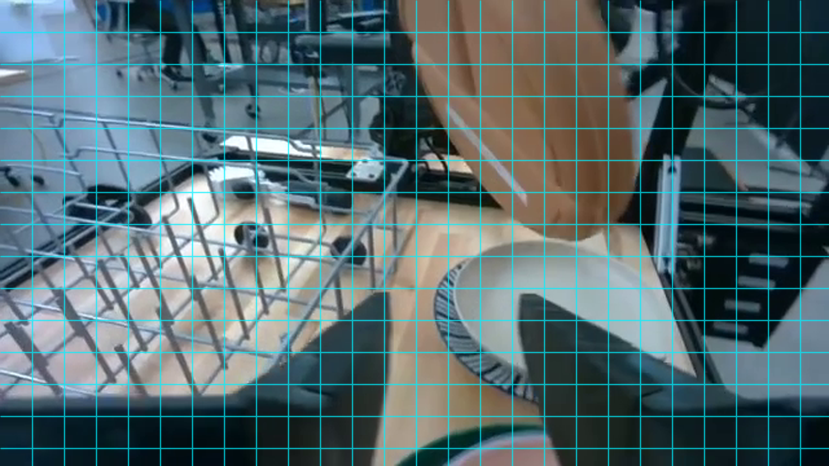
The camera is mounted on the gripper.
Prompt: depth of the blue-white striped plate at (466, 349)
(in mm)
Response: 359 mm

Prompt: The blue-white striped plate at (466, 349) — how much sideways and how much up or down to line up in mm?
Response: right 31 mm and down 158 mm

